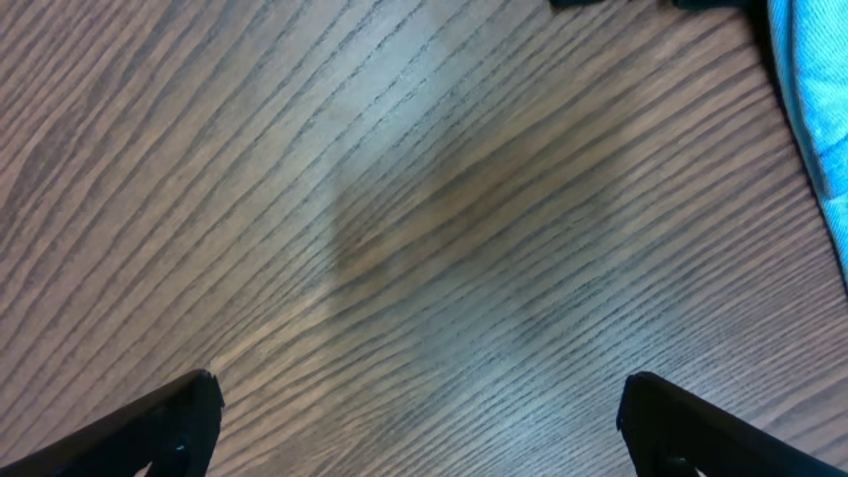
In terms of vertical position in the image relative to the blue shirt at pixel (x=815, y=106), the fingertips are further down.
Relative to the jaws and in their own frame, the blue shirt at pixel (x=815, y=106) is 13.0 centimeters right, 5.2 centimeters up and 7.5 centimeters forward.
